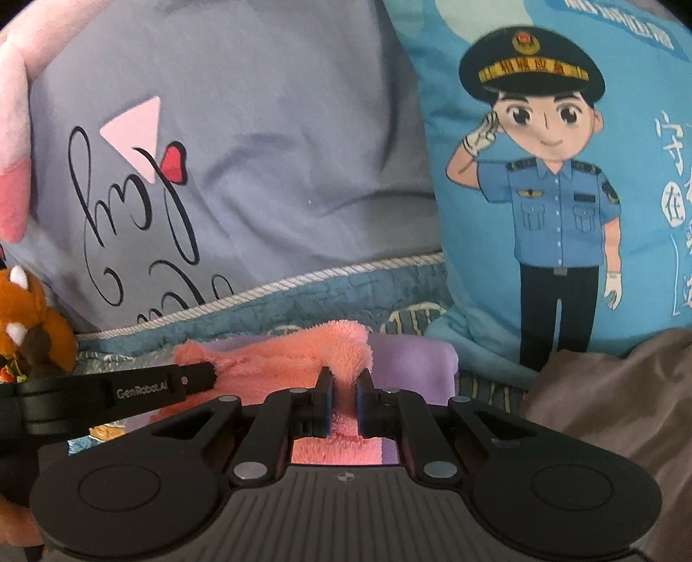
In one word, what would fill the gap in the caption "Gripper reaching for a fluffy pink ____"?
Cloth
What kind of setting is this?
It looks like a sofa or bed with printed cushions, soft toys and folded cloths on it.
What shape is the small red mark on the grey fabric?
It is heart-shaped.
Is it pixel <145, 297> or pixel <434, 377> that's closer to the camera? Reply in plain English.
Of the two, pixel <145, 297> and pixel <434, 377>, the one nearest the camera is pixel <434, 377>.
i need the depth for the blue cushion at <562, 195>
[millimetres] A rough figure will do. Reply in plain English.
The z-distance from the camera to the blue cushion at <562, 195> is 156 mm.
